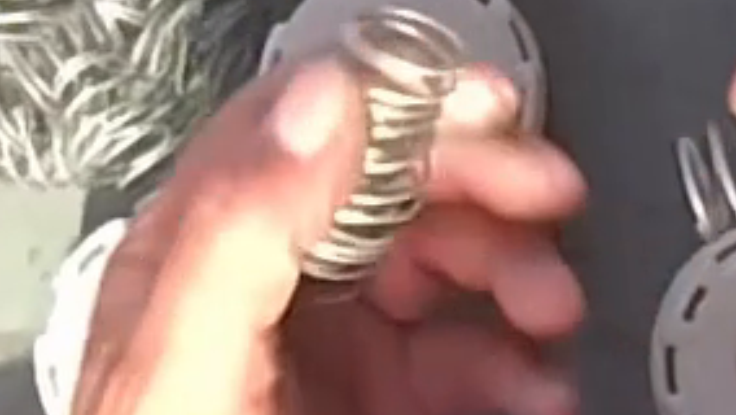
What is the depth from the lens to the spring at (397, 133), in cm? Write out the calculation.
Edge pixels: (396, 9), (351, 286)
Actual span across the line of sight: about 5.1 cm
Span in pixels = sqrt((396 - 351)^2 + (286 - 9)^2) = 281 px
Focal length: about 1460 px
Depth = focal length * actual span / span in pixels = 1460 * 5.1 / 281 = 26.5 cm
